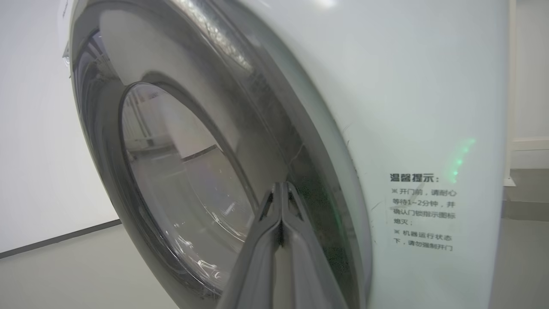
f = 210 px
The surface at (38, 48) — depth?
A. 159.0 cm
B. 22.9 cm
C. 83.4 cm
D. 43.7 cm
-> C
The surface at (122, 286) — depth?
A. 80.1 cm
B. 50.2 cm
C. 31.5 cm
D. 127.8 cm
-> A
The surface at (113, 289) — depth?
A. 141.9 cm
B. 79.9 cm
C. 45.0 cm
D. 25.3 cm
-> B
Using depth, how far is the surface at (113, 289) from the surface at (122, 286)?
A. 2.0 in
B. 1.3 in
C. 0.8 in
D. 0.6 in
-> B
